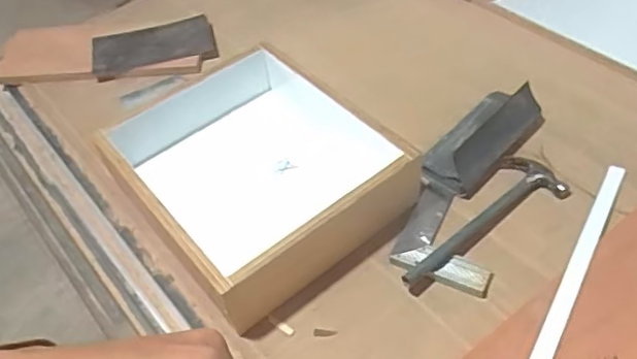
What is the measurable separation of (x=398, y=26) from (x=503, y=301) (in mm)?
664

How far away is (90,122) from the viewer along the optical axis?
115.7 cm

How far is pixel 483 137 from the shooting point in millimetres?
949

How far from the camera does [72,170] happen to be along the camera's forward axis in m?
1.08

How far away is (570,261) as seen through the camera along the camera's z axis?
0.82 meters

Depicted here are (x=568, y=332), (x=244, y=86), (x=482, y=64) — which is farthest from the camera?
(x=482, y=64)

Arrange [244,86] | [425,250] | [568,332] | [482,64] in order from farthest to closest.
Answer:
[482,64], [244,86], [425,250], [568,332]

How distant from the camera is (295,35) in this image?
1.29 m

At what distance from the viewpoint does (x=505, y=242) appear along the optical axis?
880 millimetres

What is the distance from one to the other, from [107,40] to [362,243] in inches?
29.28

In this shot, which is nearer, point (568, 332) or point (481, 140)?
point (568, 332)

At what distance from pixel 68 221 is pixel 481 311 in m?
0.76

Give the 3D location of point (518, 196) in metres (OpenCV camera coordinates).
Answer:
(0.311, 0.026, 0.923)

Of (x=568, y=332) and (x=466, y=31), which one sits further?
(x=466, y=31)

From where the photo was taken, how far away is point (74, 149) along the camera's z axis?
3.557 ft

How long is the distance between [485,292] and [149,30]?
3.049 feet

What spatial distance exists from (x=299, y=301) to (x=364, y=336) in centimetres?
11.0

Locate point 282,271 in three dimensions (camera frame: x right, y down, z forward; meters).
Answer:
(-0.048, 0.126, 0.811)

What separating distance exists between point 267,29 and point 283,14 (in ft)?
0.17

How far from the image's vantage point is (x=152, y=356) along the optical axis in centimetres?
26.2

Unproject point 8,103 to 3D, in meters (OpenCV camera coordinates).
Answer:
(-0.667, -0.163, 1.280)

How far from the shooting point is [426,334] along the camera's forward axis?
78.6 centimetres
